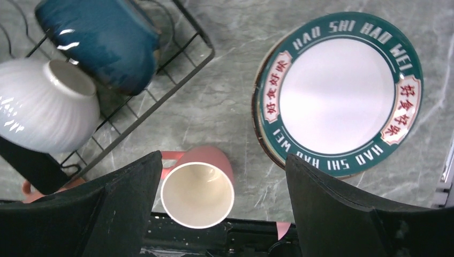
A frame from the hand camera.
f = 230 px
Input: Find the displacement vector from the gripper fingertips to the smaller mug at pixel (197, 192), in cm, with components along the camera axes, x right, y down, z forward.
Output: [-3.9, 6.8, 16.1]
